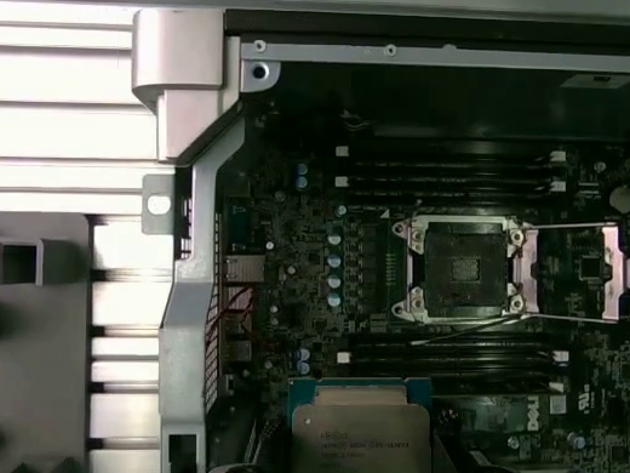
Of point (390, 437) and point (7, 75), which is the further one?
point (7, 75)

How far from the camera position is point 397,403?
0.479ft

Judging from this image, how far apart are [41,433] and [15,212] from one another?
0.508ft

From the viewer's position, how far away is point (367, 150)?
1.088ft

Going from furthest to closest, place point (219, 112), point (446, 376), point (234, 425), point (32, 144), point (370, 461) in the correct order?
point (32, 144) → point (446, 376) → point (234, 425) → point (219, 112) → point (370, 461)

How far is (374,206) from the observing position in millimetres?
332

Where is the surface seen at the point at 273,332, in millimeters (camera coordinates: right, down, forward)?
(-28, 65, 325)

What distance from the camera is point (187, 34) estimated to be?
0.18 meters

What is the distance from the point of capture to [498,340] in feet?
1.07

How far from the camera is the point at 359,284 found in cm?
32.9

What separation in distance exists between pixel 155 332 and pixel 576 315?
0.30 m

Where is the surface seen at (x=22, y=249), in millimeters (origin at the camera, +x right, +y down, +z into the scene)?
(-188, 8, 312)

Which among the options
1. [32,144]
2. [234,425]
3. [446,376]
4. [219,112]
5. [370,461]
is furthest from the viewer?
[32,144]

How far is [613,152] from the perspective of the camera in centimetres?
33.9

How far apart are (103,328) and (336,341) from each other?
16.6cm

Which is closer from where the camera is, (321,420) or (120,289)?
(321,420)

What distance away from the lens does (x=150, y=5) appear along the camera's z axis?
0.35m

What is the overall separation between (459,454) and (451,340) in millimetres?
212

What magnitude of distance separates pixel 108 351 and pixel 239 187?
6.06 inches

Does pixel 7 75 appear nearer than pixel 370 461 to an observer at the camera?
No

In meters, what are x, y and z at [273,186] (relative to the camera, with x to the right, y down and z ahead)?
(-0.028, -0.034, 0.332)

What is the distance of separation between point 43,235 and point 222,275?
0.469ft

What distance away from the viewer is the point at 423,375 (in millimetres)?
325
